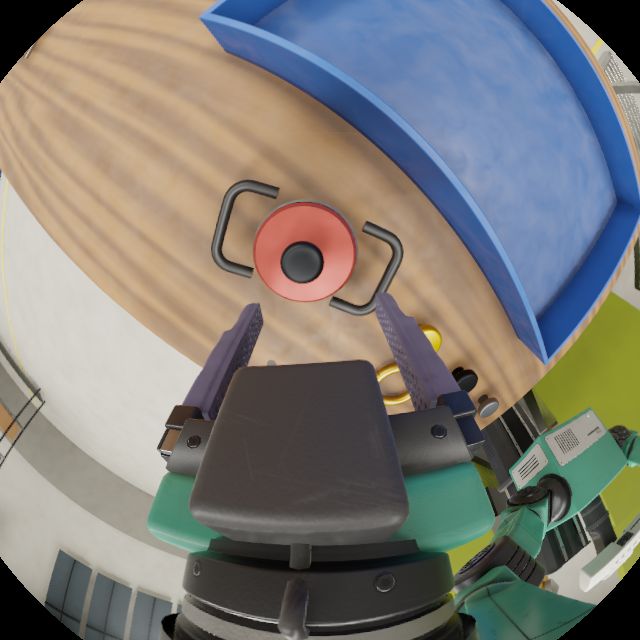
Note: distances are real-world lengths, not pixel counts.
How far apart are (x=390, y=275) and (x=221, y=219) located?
14.3 cm

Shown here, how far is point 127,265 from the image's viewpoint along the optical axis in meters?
0.23

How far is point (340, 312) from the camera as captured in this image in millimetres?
259

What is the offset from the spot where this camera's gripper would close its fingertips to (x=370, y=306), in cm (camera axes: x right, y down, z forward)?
(4.5, -0.3, 3.5)

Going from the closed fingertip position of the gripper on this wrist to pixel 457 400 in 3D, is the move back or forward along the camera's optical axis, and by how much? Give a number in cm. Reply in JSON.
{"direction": "back", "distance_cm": 9.8}

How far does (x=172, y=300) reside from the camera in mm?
250

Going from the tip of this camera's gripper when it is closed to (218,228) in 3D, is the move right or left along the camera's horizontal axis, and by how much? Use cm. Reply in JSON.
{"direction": "left", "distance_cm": 7.9}

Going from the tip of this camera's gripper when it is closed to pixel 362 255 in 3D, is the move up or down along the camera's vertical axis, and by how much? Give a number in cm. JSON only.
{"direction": "up", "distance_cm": 5.5}

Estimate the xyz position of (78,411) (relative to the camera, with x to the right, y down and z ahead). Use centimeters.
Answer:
(-309.6, 117.3, 178.6)

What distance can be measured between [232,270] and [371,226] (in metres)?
0.12

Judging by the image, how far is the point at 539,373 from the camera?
321mm

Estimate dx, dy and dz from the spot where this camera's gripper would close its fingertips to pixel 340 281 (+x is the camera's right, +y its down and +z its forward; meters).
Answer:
(0.016, -0.020, 0.007)

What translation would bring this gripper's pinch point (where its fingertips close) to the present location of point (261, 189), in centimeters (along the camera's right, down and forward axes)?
(-4.3, -8.9, -1.1)

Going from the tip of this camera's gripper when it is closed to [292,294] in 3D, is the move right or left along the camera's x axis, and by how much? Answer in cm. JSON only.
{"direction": "left", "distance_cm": 1.9}

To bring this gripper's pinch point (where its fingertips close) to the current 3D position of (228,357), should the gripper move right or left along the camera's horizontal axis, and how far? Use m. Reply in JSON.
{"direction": "left", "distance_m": 0.043}

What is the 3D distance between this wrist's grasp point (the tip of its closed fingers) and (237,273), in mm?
78

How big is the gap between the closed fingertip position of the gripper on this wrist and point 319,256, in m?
0.04

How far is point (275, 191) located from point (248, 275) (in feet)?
0.24

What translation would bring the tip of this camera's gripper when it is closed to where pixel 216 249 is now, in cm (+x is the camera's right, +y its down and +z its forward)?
(-8.3, -4.9, 0.9)

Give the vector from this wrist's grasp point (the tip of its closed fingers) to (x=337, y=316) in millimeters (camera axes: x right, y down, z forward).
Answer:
(20, 4, 93)
